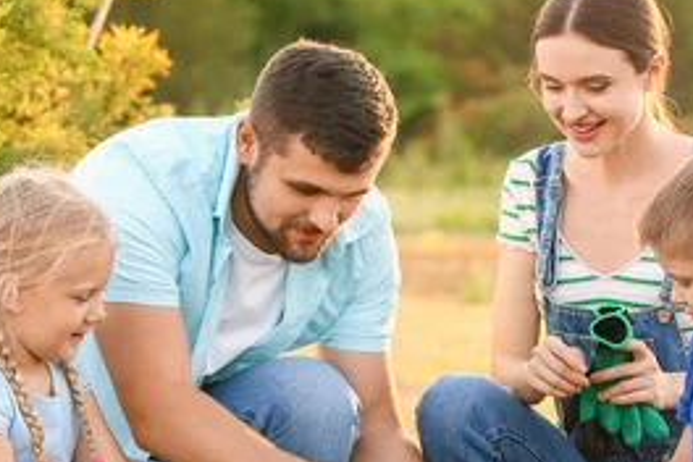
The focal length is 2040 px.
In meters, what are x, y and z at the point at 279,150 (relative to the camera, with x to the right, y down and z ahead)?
(-0.14, -0.17, 4.31)

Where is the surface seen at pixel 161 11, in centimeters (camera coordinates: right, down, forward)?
(-292, -346, 3244)

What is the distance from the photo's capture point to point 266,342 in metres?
4.82

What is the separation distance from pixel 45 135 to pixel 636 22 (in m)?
1.96

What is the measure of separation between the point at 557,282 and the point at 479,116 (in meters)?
30.2

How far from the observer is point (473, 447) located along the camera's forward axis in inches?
184

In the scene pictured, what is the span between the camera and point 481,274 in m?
15.7

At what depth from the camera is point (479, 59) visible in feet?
126

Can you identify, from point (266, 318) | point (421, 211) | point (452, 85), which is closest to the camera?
point (266, 318)

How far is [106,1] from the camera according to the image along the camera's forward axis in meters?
6.35

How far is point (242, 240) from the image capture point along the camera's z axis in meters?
4.67

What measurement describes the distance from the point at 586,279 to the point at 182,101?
2712 cm

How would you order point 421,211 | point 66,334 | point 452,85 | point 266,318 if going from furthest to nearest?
point 452,85 → point 421,211 → point 266,318 → point 66,334

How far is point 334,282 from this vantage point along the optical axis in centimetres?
489

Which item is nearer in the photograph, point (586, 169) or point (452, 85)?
point (586, 169)

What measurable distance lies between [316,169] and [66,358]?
0.65 m

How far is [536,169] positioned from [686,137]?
0.37 meters

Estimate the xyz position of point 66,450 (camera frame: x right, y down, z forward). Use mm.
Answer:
(-589, 461, 4283)

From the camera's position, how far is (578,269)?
4889 millimetres

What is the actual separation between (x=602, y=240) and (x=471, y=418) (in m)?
0.56

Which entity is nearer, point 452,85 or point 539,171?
point 539,171

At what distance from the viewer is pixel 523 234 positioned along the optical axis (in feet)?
16.4

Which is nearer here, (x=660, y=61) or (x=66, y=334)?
(x=66, y=334)
